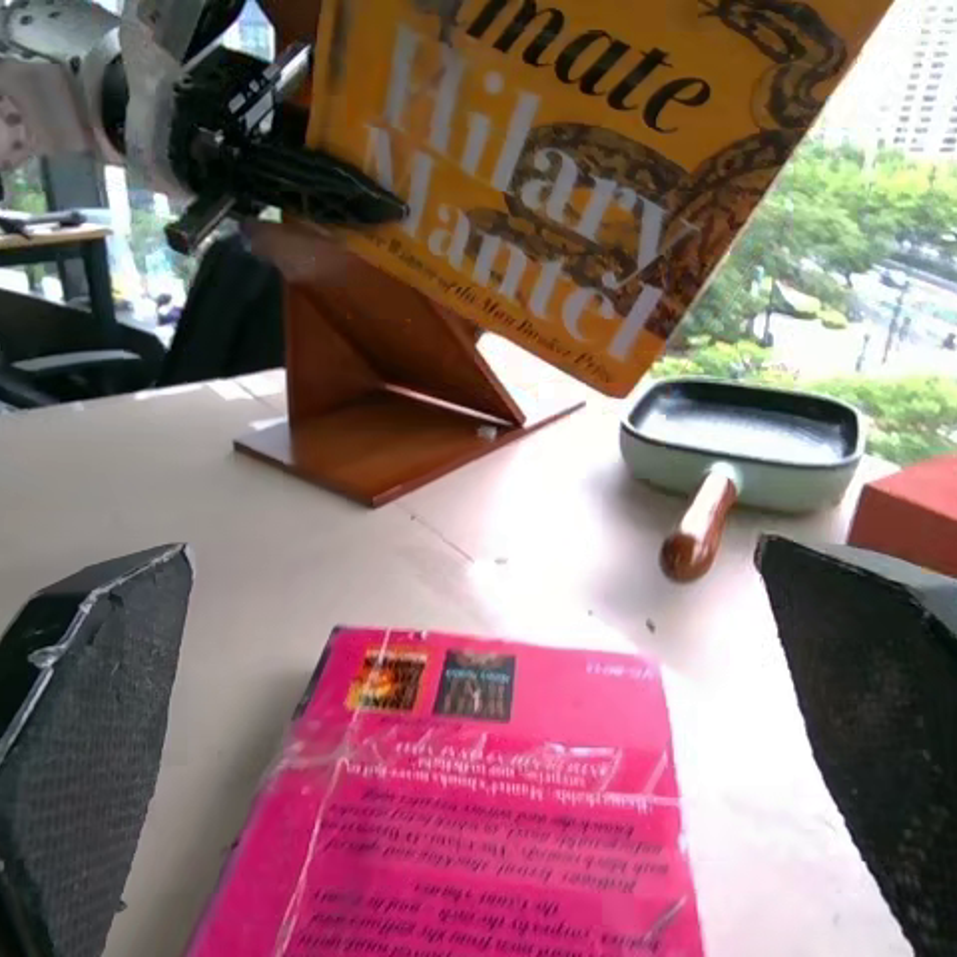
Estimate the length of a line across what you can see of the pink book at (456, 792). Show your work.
Actual size ≈ 14.6 cm
Endpoints: (262, 792), (676, 792)
Apparent size = 676 - 262 = 414 px
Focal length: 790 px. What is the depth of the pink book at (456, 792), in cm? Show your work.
Depth = focal length * actual size / apparent size = 790 * 14.6 / 414 = 27.9 cm
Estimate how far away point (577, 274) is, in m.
0.289
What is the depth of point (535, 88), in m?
0.253
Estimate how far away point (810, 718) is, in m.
0.089
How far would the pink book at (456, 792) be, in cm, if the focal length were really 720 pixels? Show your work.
Depth = focal length * actual size / apparent size = 720 * 14.6 / 414 = 25.4 cm
